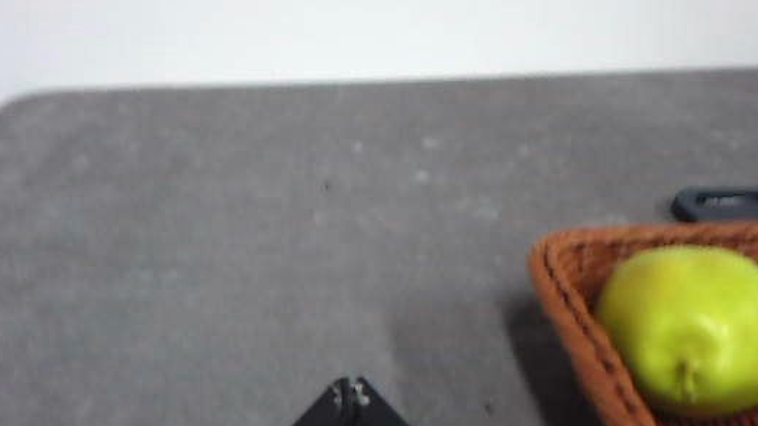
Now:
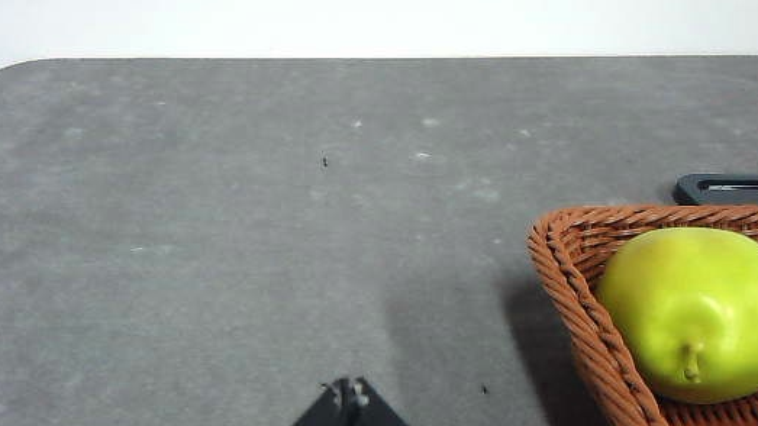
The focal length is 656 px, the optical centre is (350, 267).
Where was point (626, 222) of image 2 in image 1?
[623, 241]
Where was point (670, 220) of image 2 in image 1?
[666, 238]
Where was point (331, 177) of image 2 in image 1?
[333, 200]
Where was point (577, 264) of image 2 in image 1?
[575, 284]
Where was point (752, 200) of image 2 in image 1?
[750, 214]
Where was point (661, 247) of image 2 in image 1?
[656, 267]
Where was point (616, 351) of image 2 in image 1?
[614, 371]
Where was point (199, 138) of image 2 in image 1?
[204, 164]
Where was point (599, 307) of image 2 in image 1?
[596, 328]
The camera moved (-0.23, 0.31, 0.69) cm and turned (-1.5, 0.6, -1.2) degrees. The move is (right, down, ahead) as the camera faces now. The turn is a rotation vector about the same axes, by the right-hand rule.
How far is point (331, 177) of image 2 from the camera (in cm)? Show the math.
In image 1: (333, 200)
Lens distortion: small
With the camera's turn undone = (333, 200) rotated by (1.5, -0.6, 1.2) degrees = (328, 182)
Shift in y = 182 - 177 = 5 px, too small to triangulate
Depth ~ 48.6 cm
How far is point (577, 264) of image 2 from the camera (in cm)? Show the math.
In image 1: (575, 284)
Lens distortion: small
With the camera's turn undone = (575, 284) rotated by (1.5, -0.6, 1.2) degrees = (567, 271)
Shift in x = 567 - 577 = -10 px
Pixels from centre = 567 - 350 = 217 px
Depth = (focal length * move right - pixels from centre * move ahead) / shift = (656 * (-0.23) - 217 * 0.69) / (-10) = (-150.88 - 149.73) / (-10) = -300.61 / (-10) = 30.1 cm
